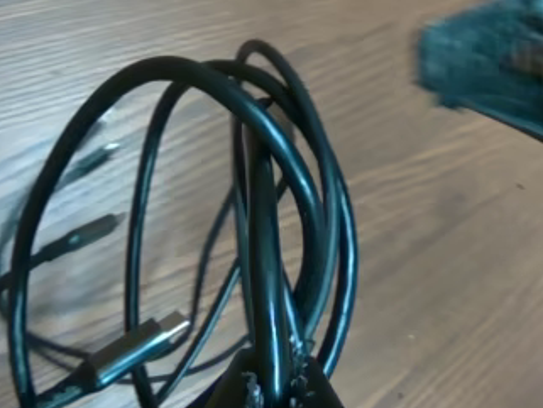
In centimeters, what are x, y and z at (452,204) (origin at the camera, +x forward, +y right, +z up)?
(50.6, 16.8, 0.0)

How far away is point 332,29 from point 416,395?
320 millimetres

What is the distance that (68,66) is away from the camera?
378 mm

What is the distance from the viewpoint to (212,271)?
40.0cm

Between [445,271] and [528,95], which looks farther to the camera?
[445,271]

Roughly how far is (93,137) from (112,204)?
0.155ft

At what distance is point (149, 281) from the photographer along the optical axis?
1.245 feet

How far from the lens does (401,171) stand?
0.487 meters

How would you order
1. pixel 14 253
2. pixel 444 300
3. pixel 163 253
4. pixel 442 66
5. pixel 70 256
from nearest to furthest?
pixel 442 66, pixel 14 253, pixel 70 256, pixel 163 253, pixel 444 300

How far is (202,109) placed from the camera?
1.364 feet

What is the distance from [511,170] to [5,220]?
1.498ft

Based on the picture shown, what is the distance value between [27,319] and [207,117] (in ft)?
0.605

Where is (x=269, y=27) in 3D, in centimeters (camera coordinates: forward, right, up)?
(45.2, -0.1, 14.6)

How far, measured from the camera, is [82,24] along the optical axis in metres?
0.387

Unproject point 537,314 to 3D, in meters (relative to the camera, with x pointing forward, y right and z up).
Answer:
(0.530, 0.258, -0.107)

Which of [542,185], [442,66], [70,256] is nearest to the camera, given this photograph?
[442,66]

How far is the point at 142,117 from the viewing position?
396 mm

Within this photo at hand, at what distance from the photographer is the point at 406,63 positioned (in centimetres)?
51.0

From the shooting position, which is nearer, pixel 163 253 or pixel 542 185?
pixel 163 253

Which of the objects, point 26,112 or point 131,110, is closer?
point 26,112

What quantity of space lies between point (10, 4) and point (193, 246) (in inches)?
8.11

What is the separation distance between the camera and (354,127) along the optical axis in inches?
18.61

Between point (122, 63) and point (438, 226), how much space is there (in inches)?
11.91
